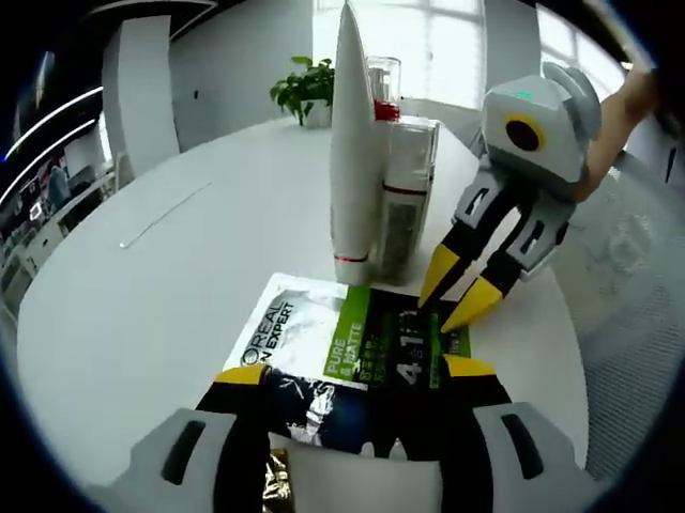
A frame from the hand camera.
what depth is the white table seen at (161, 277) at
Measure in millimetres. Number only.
181
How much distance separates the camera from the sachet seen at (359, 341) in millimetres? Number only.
138
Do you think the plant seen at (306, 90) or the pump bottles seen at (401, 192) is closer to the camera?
pump bottles
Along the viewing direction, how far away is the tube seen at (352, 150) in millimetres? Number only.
106
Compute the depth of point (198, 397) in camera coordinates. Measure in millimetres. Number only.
102
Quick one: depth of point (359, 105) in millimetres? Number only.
90
